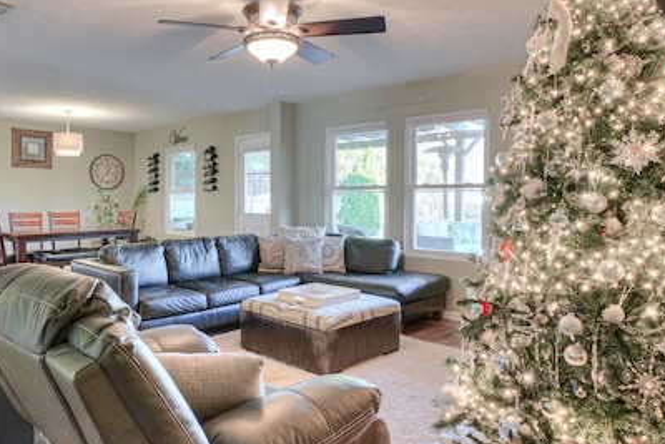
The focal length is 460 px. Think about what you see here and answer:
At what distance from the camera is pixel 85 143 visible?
25.1 feet

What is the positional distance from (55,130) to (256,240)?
4808 mm

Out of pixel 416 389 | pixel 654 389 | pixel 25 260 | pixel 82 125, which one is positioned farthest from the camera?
pixel 82 125

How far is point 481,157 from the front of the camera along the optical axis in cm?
473

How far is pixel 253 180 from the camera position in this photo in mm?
6570

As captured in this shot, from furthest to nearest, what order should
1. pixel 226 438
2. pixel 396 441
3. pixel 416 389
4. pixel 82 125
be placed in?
pixel 82 125, pixel 416 389, pixel 396 441, pixel 226 438

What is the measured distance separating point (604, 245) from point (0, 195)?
7980mm

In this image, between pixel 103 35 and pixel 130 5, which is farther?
pixel 103 35

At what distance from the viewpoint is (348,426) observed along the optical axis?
1.26m

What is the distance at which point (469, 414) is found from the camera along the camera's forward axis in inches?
64.8

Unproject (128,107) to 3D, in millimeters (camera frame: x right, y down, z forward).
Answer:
(-2851, -1602, 6070)

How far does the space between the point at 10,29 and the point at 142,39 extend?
92 centimetres

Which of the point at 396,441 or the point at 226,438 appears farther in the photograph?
the point at 396,441

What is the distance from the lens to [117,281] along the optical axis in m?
3.40

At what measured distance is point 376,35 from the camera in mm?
3516

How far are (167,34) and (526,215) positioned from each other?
9.53 feet

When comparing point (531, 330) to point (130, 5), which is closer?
point (531, 330)

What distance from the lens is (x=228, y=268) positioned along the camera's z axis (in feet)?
15.4

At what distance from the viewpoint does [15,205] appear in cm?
688

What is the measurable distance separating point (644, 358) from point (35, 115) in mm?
7690

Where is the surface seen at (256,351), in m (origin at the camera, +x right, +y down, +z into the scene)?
(-0.61, 1.00, 3.57)

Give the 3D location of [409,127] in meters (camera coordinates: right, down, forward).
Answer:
(0.82, -1.06, 5.15)

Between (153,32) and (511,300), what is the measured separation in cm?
305
